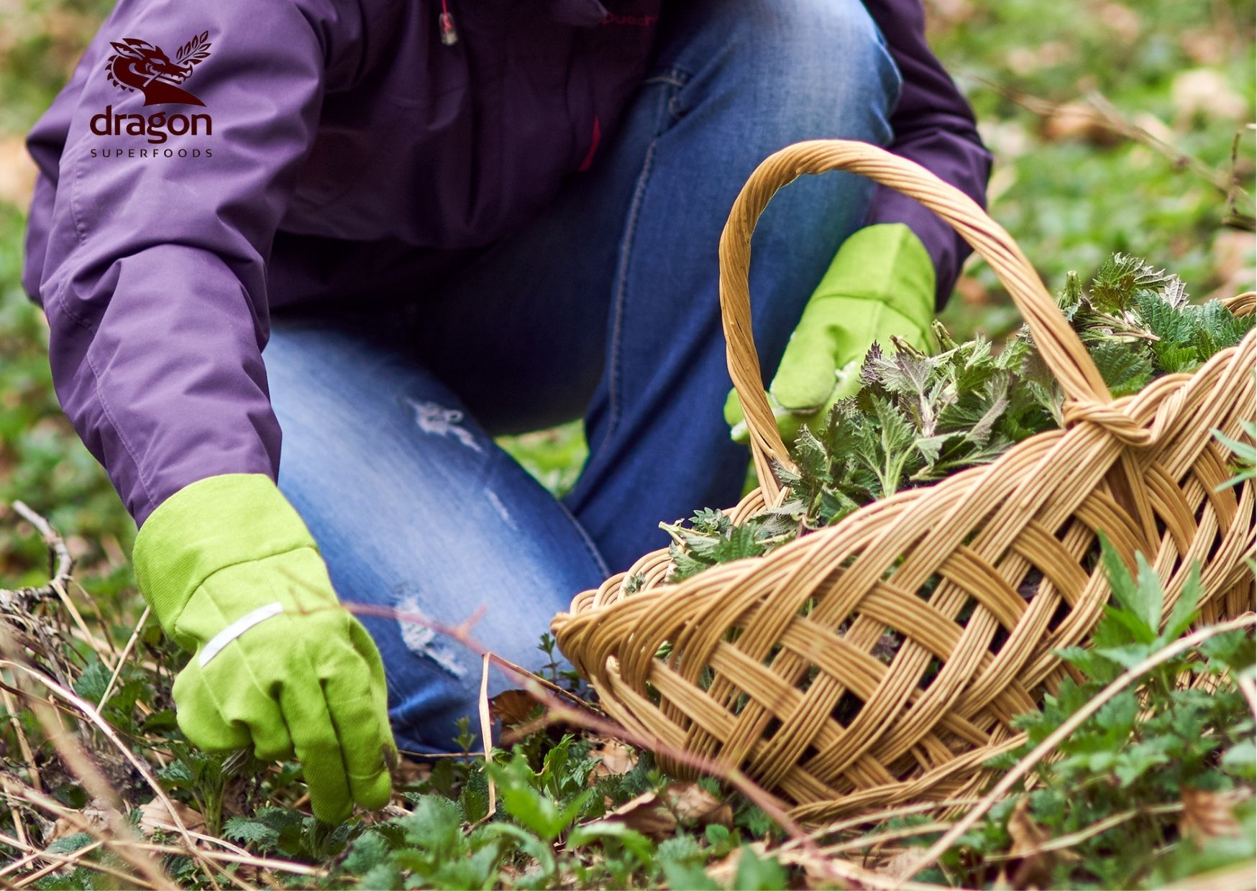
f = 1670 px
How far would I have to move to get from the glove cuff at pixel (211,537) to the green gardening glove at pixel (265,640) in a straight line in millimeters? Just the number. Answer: 73
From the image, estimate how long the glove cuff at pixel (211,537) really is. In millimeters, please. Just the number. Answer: 104
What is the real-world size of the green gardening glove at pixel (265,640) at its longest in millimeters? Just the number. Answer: 227
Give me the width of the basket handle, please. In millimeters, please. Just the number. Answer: 224
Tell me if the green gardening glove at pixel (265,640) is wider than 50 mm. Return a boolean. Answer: True
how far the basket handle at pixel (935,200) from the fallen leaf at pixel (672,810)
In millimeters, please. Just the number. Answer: 400
